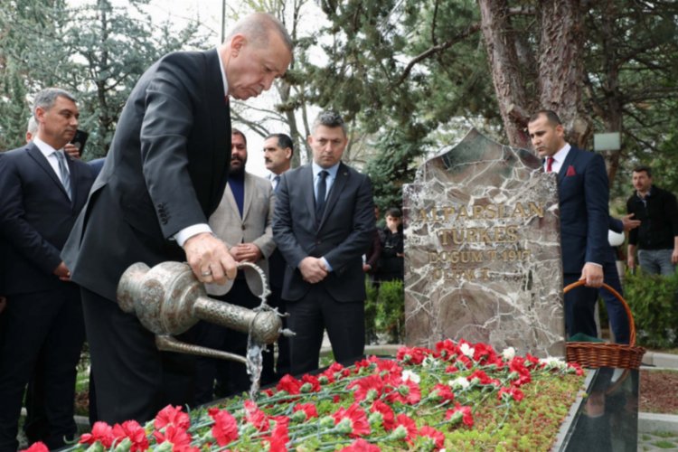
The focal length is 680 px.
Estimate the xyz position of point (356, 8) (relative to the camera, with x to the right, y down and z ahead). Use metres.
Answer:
(0.24, -2.98, 9.38)

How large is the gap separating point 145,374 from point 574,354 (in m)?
2.83

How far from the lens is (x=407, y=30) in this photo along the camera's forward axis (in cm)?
1011

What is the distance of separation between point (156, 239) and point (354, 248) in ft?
6.95

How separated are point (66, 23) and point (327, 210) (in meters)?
4.47

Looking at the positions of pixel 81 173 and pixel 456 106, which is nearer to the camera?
pixel 81 173

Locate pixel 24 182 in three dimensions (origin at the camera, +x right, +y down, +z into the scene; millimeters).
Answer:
(-1868, -261, 4070)

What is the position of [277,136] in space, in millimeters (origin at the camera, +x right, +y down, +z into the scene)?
(-508, -738, 5617)

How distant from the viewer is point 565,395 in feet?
10.5

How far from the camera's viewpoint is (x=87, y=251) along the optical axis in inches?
90.7

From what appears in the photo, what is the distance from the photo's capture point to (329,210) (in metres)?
4.48

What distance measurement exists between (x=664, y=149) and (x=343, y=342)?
420 inches

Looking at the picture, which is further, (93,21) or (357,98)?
(357,98)

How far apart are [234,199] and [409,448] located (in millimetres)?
3088

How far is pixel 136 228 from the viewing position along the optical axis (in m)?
2.32

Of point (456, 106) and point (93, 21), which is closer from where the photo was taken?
point (93, 21)

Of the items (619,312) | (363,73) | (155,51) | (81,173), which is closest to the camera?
(81,173)

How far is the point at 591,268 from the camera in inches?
169

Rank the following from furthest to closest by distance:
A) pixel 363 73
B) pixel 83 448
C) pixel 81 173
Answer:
pixel 363 73, pixel 81 173, pixel 83 448

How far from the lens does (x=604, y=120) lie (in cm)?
1282

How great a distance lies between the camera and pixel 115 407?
2326 millimetres

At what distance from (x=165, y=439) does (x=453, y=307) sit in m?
2.87

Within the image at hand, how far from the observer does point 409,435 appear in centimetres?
211
